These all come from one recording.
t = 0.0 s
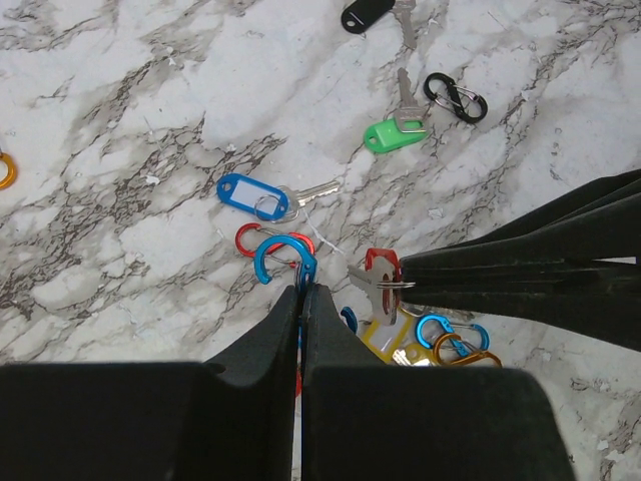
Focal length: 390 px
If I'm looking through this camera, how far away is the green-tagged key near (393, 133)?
About 10.9 inches.
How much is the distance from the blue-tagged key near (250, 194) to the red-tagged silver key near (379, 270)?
About 5.6 inches.
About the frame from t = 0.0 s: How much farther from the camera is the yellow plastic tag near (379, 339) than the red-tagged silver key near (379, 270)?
About 4.2 inches.
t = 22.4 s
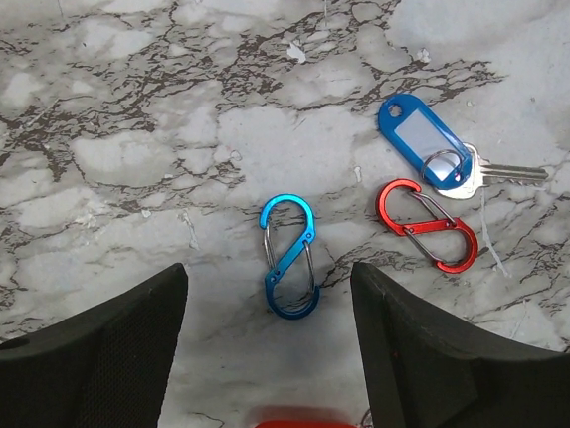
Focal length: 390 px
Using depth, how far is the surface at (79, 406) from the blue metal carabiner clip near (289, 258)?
About 4.0 inches.
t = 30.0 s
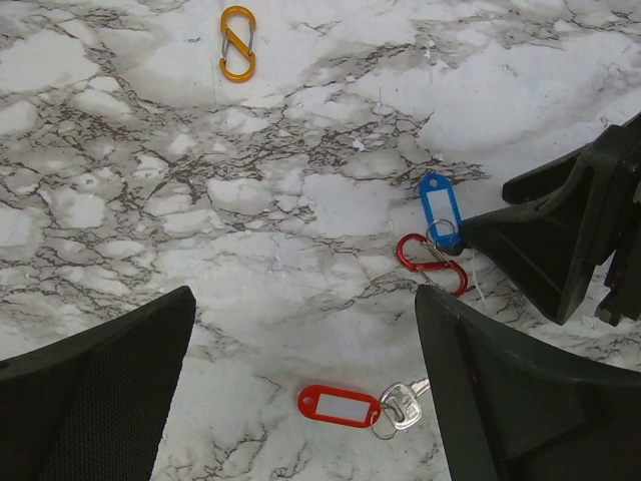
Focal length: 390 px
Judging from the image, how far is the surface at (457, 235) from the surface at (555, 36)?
About 7.0 inches.
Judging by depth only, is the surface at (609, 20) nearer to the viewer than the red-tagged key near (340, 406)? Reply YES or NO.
NO.
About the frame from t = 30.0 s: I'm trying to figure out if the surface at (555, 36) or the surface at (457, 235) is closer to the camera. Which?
The surface at (457, 235).
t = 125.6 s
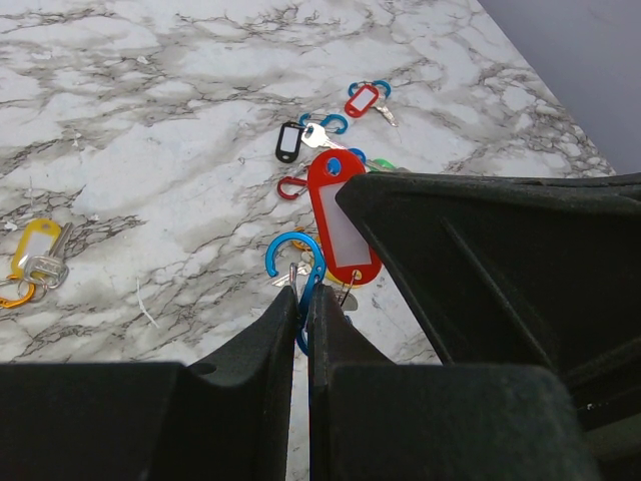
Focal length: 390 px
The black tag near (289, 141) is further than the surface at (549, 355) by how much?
About 11.3 inches.
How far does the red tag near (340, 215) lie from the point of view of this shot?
About 5.5 inches.
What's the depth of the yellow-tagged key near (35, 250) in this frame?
About 10.9 inches.
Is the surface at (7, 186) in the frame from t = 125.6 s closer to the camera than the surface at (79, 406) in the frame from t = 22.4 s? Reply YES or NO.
NO.
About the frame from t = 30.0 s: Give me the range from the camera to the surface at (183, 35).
About 10.0 inches.
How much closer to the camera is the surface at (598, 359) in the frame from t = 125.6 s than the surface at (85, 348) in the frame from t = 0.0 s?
5.8 inches.
